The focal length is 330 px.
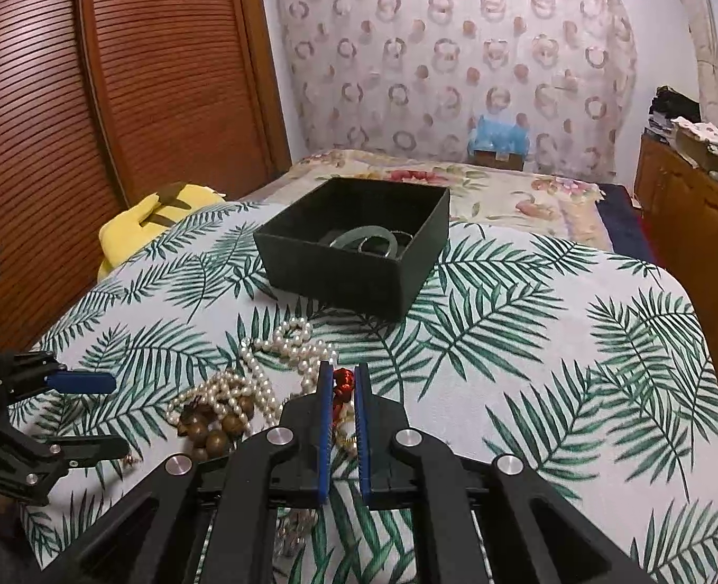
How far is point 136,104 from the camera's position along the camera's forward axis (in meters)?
0.702

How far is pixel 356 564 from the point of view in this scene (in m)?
0.115

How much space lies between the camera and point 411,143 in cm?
202.3

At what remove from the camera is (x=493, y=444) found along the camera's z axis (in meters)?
0.157

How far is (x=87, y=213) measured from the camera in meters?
0.683

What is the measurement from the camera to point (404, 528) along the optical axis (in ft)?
0.421

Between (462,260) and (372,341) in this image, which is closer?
(372,341)

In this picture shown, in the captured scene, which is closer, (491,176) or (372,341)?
(372,341)

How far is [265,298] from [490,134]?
1973mm

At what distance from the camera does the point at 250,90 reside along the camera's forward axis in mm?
1151

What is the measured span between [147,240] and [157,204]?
126 mm

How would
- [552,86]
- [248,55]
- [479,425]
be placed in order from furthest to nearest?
[552,86]
[248,55]
[479,425]

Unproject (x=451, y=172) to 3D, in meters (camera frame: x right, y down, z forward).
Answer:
(0.385, -0.491, 1.248)

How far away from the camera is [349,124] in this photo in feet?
6.833

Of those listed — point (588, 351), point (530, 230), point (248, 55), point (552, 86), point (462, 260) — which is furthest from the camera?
point (552, 86)

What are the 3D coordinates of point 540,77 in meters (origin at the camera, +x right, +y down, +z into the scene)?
(1.108, -1.279, 1.413)

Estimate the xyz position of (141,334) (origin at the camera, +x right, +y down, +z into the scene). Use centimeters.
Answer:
(-20.8, 4.1, 26.0)

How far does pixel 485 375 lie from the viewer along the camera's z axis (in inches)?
7.60

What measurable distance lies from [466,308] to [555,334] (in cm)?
7.4

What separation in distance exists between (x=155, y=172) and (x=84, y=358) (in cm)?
85.4

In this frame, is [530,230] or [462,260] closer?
[462,260]

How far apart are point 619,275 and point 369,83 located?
2113mm

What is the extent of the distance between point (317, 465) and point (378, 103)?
226.6 centimetres
